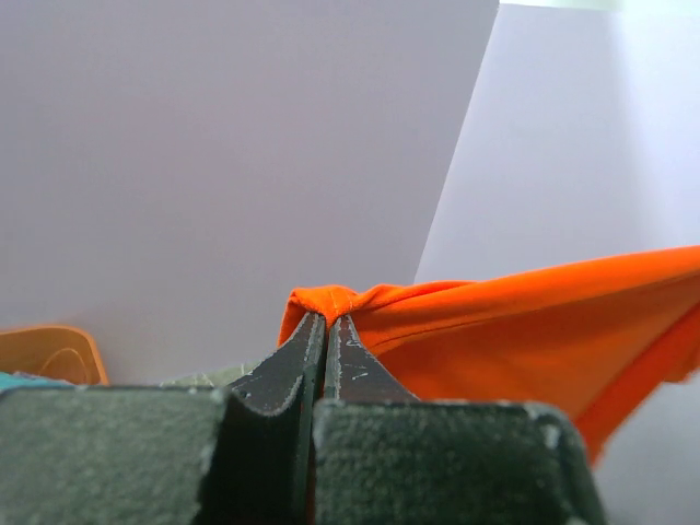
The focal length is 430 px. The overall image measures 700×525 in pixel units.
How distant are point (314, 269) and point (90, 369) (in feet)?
1.611

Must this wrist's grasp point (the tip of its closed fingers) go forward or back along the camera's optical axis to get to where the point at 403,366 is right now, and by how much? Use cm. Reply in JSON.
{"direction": "forward", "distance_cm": 4.9}

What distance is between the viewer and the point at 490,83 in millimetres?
999

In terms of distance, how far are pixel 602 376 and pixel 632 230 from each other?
2.272 feet

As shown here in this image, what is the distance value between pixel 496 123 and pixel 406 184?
24.9cm

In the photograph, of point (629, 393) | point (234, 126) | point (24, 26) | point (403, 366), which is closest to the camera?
point (403, 366)

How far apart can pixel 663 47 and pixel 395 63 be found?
472 mm

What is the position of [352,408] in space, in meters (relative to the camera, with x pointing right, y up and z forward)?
(0.000, -0.011, 0.033)

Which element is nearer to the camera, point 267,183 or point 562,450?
point 562,450

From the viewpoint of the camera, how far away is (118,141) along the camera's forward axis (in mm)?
664

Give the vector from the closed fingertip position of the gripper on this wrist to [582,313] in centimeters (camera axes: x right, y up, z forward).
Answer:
(12.1, -0.6, 6.0)

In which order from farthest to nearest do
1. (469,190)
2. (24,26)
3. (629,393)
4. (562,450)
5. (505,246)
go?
(469,190) → (505,246) → (24,26) → (629,393) → (562,450)

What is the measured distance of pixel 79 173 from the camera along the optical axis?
653 millimetres

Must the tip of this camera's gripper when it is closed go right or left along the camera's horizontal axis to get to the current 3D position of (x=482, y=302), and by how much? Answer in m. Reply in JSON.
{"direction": "right", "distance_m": 0.066}

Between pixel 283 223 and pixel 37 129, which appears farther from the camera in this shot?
pixel 283 223

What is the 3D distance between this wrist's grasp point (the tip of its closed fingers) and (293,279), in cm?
84.7

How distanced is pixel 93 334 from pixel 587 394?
813mm

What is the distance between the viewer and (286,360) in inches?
3.75

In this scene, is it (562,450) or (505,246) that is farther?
(505,246)

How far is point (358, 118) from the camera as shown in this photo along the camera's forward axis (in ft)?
2.920

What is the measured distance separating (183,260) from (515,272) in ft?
2.357

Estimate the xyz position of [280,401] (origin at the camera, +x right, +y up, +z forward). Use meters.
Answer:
(-0.011, -0.023, 0.071)

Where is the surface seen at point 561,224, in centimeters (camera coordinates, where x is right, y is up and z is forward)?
(44.5, 8.5, 88.9)

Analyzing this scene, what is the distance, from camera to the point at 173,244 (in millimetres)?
790

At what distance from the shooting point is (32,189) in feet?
2.064

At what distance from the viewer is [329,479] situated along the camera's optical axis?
3.0cm

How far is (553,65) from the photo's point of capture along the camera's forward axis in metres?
0.879
